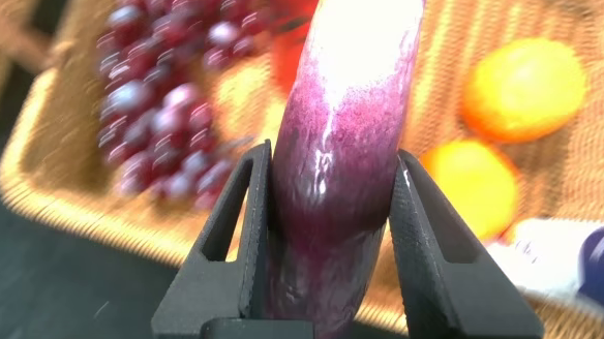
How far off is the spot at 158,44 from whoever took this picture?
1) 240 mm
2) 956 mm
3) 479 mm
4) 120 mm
1
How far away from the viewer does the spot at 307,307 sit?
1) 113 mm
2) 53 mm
1
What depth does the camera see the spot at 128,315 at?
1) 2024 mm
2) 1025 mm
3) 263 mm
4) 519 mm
3
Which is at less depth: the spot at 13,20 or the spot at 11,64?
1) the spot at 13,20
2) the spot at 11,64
1
